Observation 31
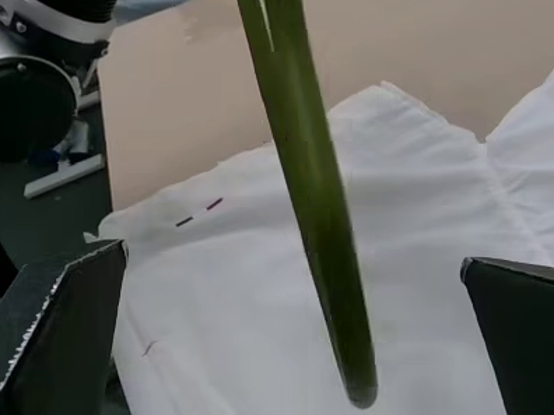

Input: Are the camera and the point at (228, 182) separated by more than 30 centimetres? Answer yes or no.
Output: yes
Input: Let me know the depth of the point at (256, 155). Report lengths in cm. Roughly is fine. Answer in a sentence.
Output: It's about 39 centimetres away.
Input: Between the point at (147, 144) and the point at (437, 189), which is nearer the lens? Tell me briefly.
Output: Closer: the point at (437, 189)
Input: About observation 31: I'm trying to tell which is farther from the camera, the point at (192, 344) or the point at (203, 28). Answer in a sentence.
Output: It's the point at (203, 28).
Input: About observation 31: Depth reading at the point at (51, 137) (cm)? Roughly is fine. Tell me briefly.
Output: 32 centimetres, roughly.
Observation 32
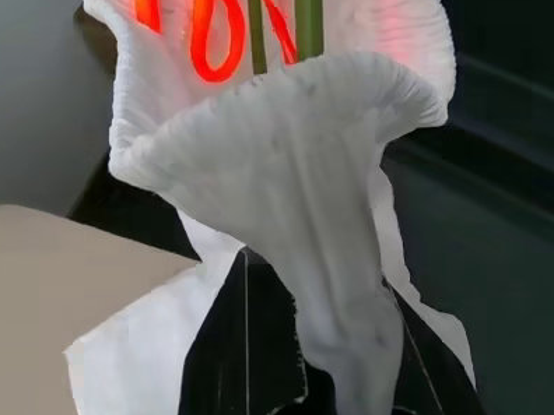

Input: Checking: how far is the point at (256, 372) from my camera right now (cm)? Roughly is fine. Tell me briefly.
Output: Somewhere near 6 centimetres.
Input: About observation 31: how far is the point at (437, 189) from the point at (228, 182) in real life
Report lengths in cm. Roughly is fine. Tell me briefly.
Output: Around 14 centimetres.
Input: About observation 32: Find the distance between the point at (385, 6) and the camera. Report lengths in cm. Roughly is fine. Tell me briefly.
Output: Maybe 11 centimetres.
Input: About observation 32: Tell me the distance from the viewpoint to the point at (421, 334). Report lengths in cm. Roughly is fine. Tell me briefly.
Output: 7 centimetres from the camera.
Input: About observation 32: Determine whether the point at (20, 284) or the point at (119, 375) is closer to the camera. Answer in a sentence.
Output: That would be the point at (119, 375).
